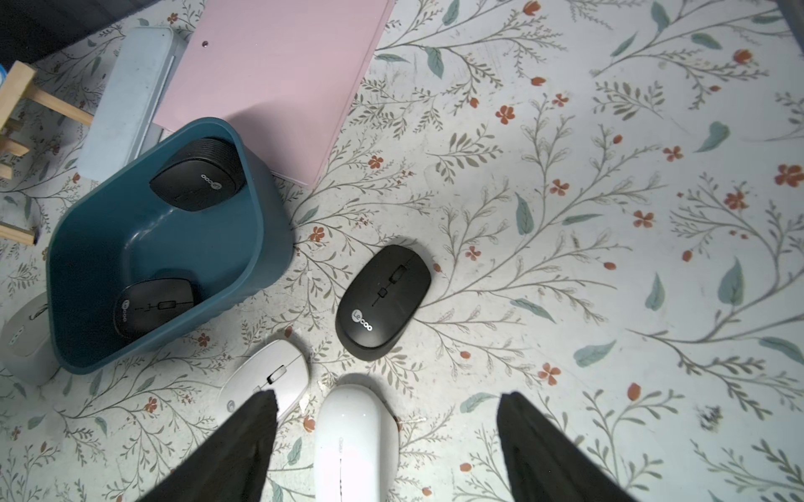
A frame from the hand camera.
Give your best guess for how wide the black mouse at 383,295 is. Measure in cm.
About 5.7cm.

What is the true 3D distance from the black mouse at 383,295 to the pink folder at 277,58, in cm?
About 29.0cm.

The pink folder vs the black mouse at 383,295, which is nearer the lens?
The black mouse.

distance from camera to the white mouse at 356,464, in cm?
About 21.3cm.

